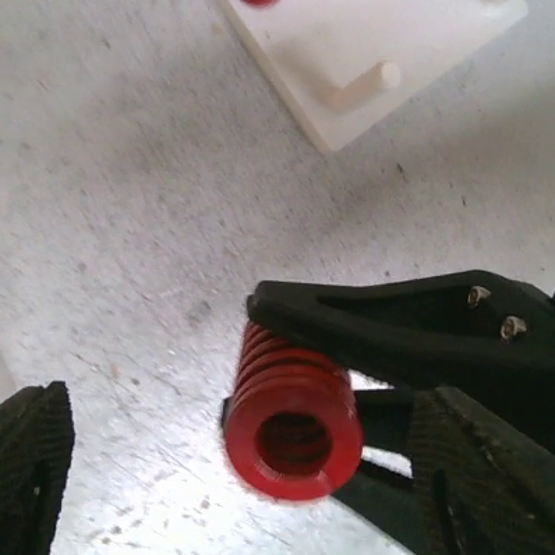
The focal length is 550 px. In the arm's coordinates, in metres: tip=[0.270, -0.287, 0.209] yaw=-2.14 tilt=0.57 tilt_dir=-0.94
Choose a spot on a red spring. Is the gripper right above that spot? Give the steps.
Red spring: pixel (294, 437)
Spot straight below the gripper: (164, 319)
Gap right in the image ≈ 0.018 m
Gap up in the image ≈ -0.013 m
Image right, in the arm's axes = (cos(yaw), sin(yaw)) = (cos(-2.14), sin(-2.14)) = (-0.539, -0.842)
Image up, in the arm's axes = (-sin(yaw), cos(yaw)) = (0.842, -0.539)
Move = gap right × image right + gap up × image up = 0.018 × (-0.539, -0.842) + (-0.013) × (0.842, -0.539) = (-0.021, -0.008) m
Target = tip + move = (0.270, -0.287) + (-0.021, -0.008) = (0.249, -0.295) m
Distance to move = √((-0.021)² + (-0.008)²) = 0.022 m
Lined up (within 0.02 m)? 0.022 ≥ 0.02, so no
